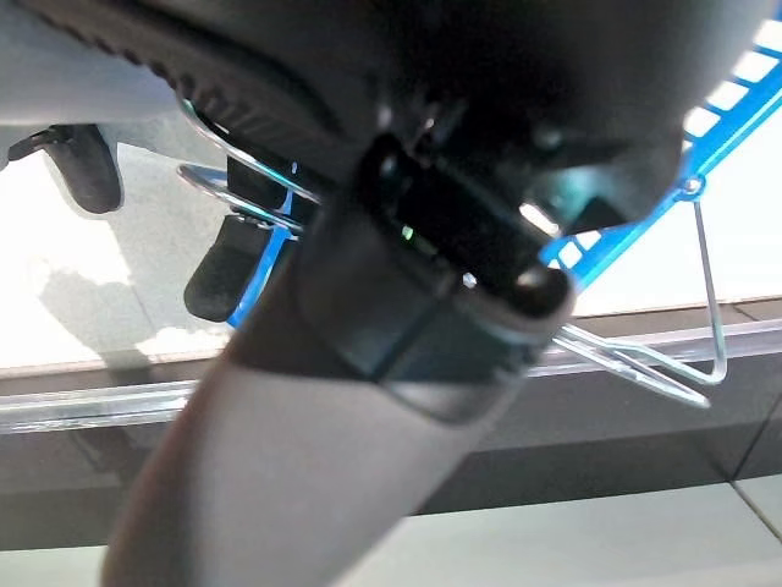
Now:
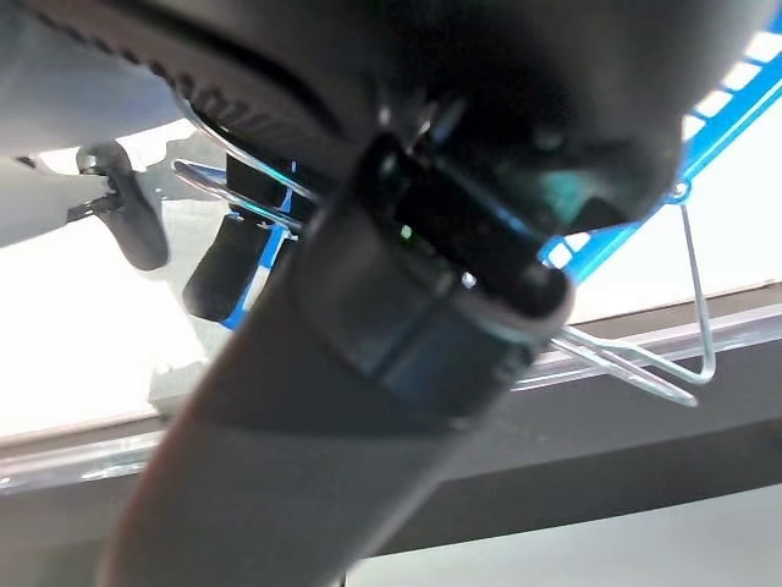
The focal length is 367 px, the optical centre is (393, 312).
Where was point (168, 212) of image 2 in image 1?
[123, 150]
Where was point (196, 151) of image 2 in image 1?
hidden
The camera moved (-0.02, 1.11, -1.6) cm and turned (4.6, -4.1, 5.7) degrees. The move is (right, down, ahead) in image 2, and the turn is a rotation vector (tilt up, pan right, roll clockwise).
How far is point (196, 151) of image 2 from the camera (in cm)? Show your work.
In image 1: hidden, so can't triangulate
Estimated depth ~ 44.5 cm
